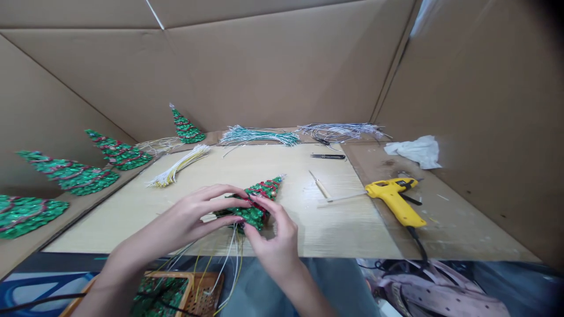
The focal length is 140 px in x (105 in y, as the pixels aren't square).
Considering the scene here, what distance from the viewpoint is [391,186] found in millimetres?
282

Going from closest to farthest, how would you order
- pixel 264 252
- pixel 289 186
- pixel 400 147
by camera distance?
pixel 264 252, pixel 289 186, pixel 400 147

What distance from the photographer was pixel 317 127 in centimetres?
60.5

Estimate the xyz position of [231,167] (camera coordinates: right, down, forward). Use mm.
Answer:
(-153, 33, 431)

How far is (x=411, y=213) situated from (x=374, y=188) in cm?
7.2

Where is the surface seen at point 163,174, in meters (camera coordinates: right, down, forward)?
(-0.337, 0.059, 0.399)

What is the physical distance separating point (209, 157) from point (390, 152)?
59.1cm

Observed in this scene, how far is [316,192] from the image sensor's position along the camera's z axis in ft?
1.063

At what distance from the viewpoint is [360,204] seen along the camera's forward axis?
29.0 cm

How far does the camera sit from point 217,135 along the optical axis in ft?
2.104

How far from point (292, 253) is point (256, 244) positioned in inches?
1.94

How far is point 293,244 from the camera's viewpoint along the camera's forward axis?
0.606 feet

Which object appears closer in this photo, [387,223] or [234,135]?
[387,223]

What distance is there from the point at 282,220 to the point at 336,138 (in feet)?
1.465

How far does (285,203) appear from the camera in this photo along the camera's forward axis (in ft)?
1.011

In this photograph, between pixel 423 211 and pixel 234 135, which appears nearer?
pixel 423 211

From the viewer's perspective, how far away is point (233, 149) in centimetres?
52.6

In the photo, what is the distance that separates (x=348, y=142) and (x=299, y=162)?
0.217 metres

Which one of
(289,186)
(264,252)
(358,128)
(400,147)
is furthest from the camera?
(358,128)

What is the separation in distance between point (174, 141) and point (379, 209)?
2.577 feet

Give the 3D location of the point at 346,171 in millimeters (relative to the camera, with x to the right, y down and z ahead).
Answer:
(178, 45, 373)

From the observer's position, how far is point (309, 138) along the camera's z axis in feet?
1.753

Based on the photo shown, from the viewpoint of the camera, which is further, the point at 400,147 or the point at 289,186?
the point at 400,147
